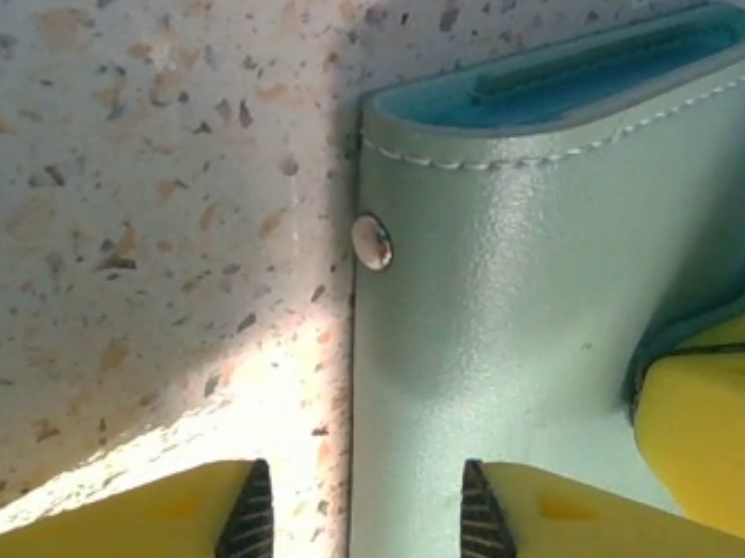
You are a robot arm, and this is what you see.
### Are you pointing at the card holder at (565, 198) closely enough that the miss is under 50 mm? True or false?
True

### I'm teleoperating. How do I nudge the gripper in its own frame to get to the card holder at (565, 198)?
Right: 22 mm / up: 27 mm / forward: 20 mm

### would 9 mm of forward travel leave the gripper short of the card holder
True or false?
True

